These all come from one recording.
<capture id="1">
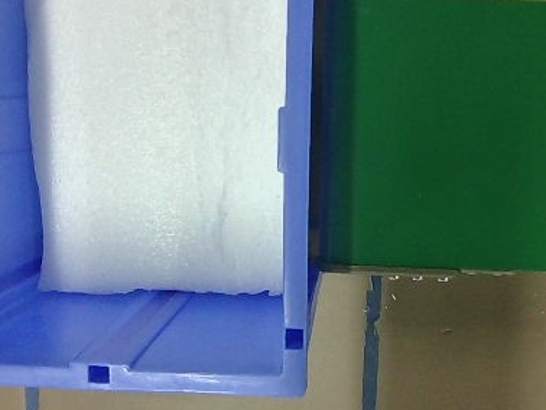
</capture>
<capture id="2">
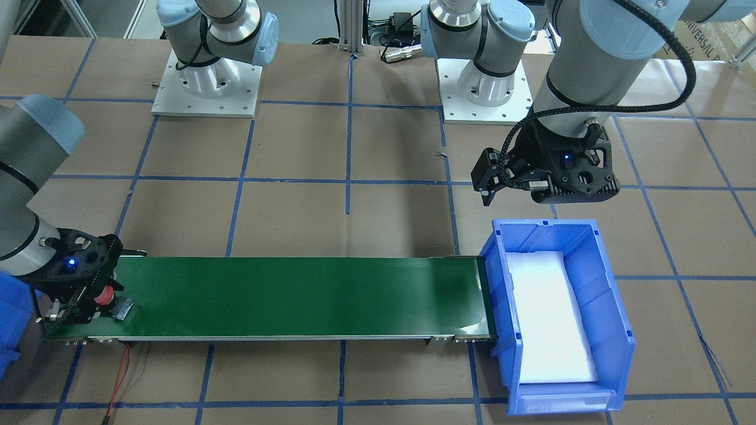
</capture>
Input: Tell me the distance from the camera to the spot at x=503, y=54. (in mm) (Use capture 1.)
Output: 346
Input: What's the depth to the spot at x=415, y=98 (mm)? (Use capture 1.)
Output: 355
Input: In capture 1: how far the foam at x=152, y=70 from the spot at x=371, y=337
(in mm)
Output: 225
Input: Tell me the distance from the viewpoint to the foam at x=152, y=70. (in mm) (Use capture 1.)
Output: 410
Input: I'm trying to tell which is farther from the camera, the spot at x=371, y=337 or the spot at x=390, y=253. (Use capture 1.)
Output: spot at x=371, y=337
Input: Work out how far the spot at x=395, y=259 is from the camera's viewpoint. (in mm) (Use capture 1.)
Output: 368
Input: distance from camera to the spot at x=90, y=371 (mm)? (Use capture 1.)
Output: 337
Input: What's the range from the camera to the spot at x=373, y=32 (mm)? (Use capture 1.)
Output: 352
